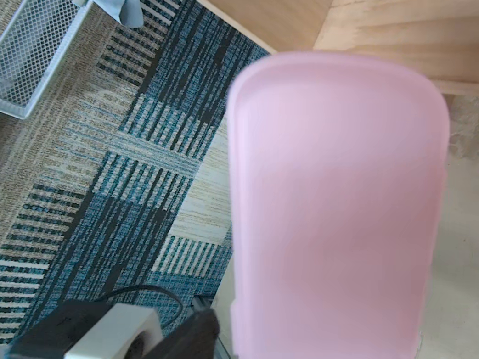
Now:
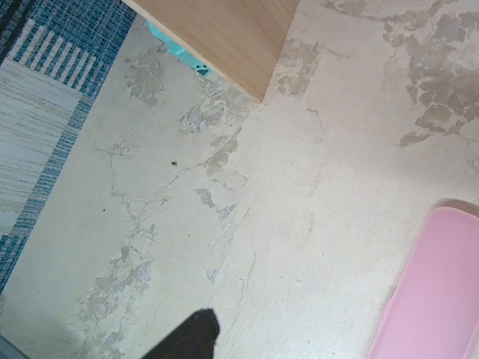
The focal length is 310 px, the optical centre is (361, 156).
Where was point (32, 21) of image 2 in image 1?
hidden
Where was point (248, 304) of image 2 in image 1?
out of view
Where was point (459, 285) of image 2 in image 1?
out of view
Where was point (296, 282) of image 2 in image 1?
out of view
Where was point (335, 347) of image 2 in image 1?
out of view
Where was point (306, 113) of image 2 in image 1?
out of view
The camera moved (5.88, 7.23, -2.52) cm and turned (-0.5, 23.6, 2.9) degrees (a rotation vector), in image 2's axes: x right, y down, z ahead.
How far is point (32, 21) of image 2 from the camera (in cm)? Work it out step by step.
In image 1: hidden, so can't triangulate
Estimated depth ≈ 50.8 cm
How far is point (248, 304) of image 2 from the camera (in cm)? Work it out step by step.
In image 1: out of view, so can't triangulate
Estimated depth ≈ 34.5 cm
